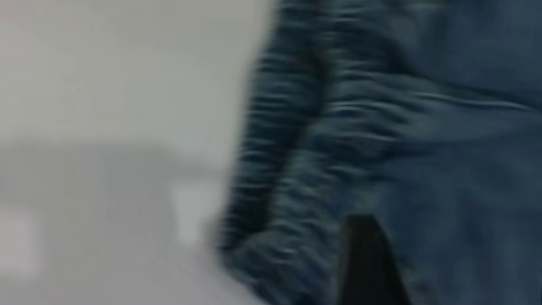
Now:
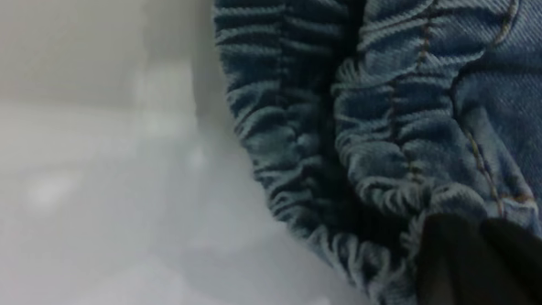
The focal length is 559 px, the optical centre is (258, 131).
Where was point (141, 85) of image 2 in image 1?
[212, 151]
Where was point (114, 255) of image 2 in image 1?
[189, 240]
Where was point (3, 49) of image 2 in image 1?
[150, 128]
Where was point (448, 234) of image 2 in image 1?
on the gripper
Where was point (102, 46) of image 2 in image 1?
[195, 130]
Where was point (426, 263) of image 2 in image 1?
on the gripper
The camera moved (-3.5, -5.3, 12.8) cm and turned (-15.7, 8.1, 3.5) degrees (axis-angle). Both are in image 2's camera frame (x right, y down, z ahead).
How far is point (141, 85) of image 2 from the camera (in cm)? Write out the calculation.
Match in image 1: (212, 151)
Lens distortion: small
Without the rotation = (212, 151) rotated by (15.7, -8.1, -3.5) degrees = (125, -1)
Disparity in y = -1 − 85 = -86 px
Pixels from centre = -1 − 131 = -132 px
Depth = (focal length × move down − pixels from centre × move ahead) ÷ disparity = (559 × (-5.3) − (-132) × 12.8) ÷ (-86) = (-2962.7 − (-1689.6)) ÷ (-86) = -1273.1 ÷ (-86) = 14.8 cm
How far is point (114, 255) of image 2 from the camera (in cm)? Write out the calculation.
Match in image 1: (189, 240)
Lens distortion: small
Without the rotation = (189, 240) rotated by (15.7, -8.1, -3.5) degrees = (110, 93)
Disparity in y = 93 − 255 = -162 px
Pixels from centre = 93 − 131 = -38 px
Depth = (focal length × move down − pixels from centre × move ahead) ÷ disparity = (559 × (-5.3) − (-38) × 12.8) ÷ (-162) = (-2962.7 − (-486.4)) ÷ (-162) = -2476.3 ÷ (-162) = 15.3 cm
